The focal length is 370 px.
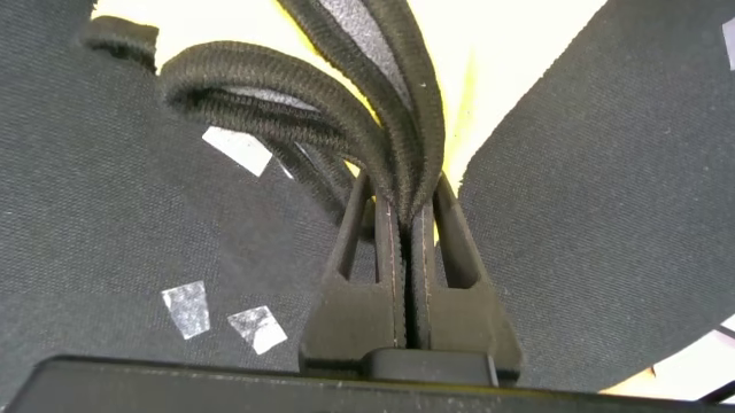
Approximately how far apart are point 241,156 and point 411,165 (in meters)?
0.10

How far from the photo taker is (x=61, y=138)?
15.5 centimetres

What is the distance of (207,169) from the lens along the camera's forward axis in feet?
0.54

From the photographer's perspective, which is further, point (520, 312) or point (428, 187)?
point (520, 312)

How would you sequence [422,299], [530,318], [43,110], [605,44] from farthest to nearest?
[530,318]
[605,44]
[43,110]
[422,299]

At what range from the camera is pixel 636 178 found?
0.665 feet

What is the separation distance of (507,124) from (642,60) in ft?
0.26

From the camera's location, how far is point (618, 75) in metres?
0.19

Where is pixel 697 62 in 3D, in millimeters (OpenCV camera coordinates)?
(179, -76, 195)

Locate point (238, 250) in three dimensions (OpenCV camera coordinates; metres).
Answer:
(-0.058, 0.022, 0.175)

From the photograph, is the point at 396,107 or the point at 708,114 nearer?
the point at 396,107

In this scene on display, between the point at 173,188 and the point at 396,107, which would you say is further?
the point at 173,188

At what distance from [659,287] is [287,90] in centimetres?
24.5

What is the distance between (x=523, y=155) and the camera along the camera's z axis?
0.622 ft

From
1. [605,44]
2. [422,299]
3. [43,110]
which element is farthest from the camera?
[605,44]

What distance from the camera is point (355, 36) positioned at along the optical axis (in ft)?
0.33

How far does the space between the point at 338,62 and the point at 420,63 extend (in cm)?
2.2

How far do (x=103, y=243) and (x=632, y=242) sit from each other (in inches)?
10.83

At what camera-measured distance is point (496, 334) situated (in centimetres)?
7.2

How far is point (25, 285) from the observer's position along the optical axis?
165 millimetres

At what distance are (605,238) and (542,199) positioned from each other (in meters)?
0.05

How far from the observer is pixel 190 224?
6.68 inches

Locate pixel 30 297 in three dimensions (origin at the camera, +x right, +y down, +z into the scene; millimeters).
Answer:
(-149, 42, 166)
